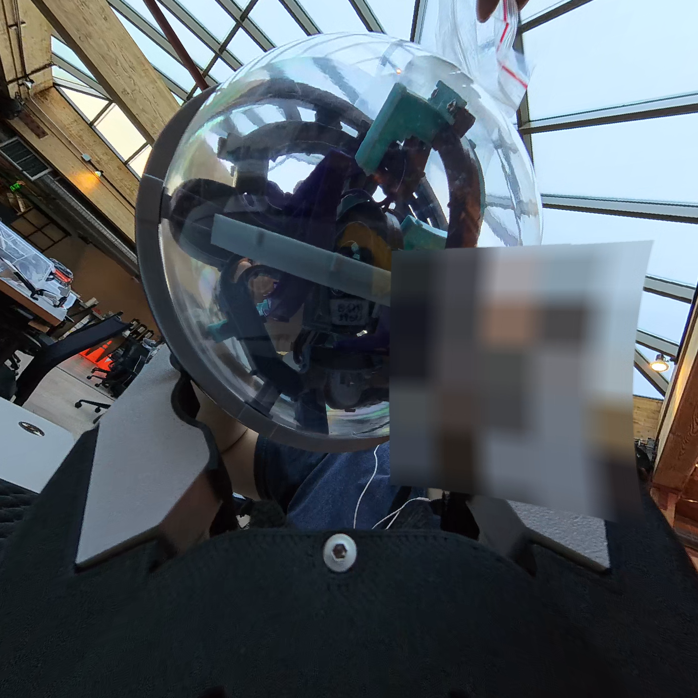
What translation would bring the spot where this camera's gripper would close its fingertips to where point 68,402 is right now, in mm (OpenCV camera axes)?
(-3297, 648, 3286)

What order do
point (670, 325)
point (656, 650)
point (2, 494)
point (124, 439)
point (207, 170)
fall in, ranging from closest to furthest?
point (656, 650), point (124, 439), point (207, 170), point (2, 494), point (670, 325)

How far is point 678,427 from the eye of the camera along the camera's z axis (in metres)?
2.48

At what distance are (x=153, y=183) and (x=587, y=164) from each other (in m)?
4.24

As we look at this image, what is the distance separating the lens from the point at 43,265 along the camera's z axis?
4.890 ft

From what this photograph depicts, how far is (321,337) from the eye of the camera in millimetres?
103

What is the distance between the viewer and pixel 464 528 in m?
0.11

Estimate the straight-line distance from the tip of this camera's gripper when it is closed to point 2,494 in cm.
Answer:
34.4

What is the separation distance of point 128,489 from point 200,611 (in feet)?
0.11

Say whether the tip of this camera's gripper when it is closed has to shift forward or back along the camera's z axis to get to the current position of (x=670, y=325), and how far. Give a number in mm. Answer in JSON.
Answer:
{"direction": "forward", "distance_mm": 3127}

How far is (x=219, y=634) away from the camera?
0.04 m

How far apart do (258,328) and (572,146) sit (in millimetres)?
4244

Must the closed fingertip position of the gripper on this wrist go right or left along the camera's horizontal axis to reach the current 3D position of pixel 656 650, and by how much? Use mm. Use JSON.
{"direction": "right", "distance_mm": 46}

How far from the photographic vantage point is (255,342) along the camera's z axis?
0.10 m

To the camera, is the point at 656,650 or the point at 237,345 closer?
the point at 656,650

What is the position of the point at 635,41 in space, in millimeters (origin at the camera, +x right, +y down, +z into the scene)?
(2137, -2289, 2184)

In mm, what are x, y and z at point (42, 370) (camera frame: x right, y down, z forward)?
(-1488, 107, 1421)

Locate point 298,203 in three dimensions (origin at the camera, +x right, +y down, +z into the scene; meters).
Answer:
(-0.017, -0.048, 0.097)

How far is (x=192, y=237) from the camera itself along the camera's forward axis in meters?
0.10

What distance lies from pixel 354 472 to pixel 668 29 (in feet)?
11.88

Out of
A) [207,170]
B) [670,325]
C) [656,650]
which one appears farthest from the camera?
[670,325]

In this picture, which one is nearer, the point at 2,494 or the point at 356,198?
the point at 356,198

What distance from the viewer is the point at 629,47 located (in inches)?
87.67

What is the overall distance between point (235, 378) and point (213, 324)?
0.068 feet

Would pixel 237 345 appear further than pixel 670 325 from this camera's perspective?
No

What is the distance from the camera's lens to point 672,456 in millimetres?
2787

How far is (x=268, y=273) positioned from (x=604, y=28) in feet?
12.65
